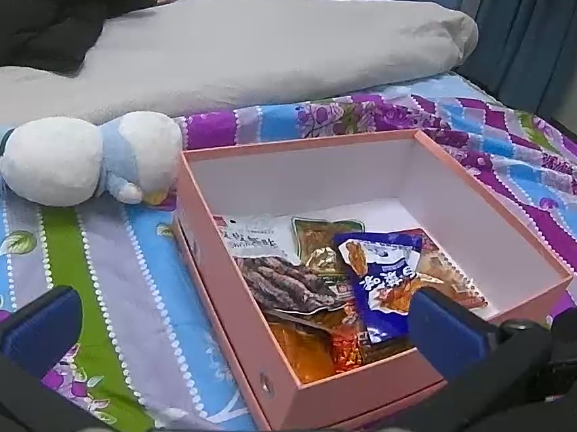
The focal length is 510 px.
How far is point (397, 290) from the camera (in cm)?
51.4
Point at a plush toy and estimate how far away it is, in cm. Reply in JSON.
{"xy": [53, 162], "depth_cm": 55.3}
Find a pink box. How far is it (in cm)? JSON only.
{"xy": [396, 180], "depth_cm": 70.8}
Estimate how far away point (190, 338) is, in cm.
48.6
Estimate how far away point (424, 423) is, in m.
0.064
